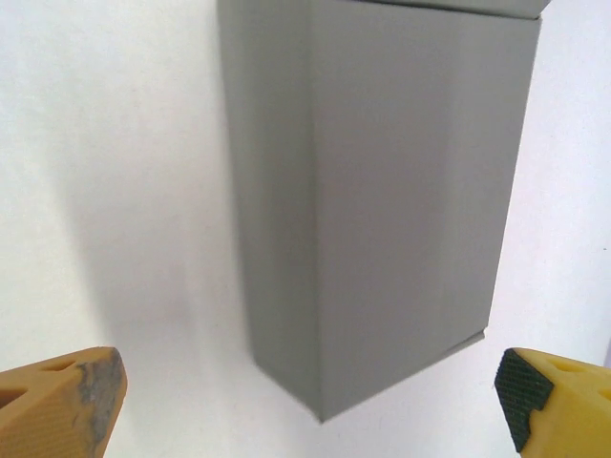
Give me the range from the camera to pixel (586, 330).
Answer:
That's 38.3 centimeters.
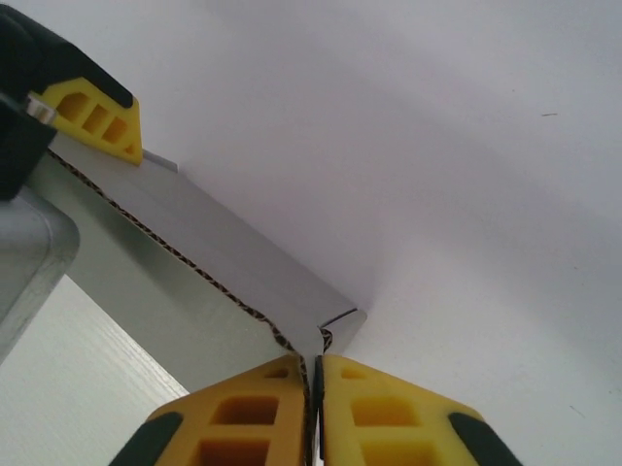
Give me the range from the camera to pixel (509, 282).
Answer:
That's 20.4 centimeters.
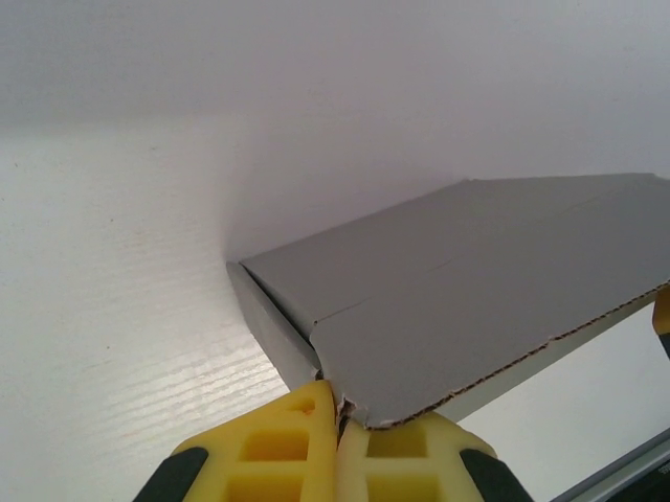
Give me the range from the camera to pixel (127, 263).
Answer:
That's 17.5 centimeters.
